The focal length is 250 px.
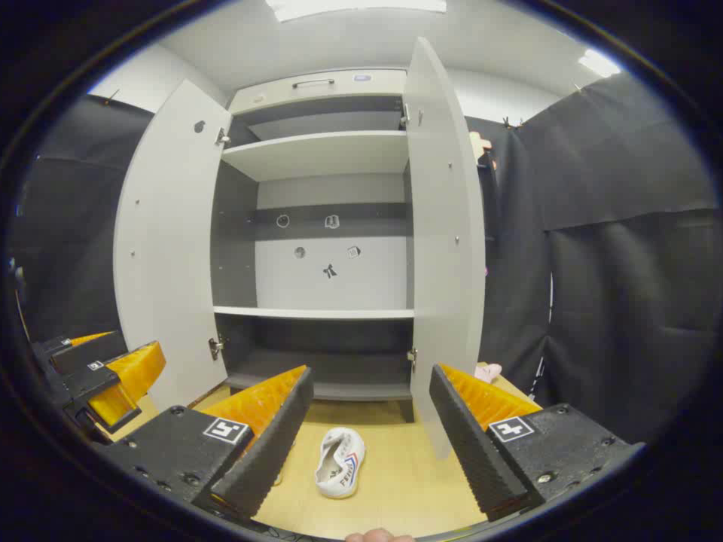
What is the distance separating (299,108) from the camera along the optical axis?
51.0cm

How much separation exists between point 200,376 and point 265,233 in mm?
545

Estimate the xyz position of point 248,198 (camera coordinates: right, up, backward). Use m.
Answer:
(-0.365, 0.269, -0.691)

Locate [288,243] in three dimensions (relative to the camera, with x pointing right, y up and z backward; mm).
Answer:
(-240, 103, -760)

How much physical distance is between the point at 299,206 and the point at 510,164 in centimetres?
103.6

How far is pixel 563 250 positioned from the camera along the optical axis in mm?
795

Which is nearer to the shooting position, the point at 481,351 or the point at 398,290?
the point at 398,290

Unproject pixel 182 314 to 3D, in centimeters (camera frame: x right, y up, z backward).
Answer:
(-36.5, -9.7, -38.4)

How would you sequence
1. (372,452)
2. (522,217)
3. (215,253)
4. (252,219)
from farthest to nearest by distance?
(522,217)
(252,219)
(215,253)
(372,452)

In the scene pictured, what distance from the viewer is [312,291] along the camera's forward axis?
2.509 ft

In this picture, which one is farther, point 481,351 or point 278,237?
point 481,351

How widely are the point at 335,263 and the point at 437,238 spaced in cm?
48.5

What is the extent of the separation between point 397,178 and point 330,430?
825mm

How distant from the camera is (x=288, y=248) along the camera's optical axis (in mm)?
761

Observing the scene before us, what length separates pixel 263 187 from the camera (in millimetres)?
753

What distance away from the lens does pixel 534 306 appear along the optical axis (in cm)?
91.4

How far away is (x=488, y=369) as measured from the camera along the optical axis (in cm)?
65.4

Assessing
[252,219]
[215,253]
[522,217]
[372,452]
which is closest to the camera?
[372,452]

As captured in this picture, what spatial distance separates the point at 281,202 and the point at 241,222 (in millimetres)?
165

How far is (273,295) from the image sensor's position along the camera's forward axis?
0.773 metres

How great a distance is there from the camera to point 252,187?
709mm

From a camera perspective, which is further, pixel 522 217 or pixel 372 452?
pixel 522 217

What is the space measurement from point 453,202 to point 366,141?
0.385m
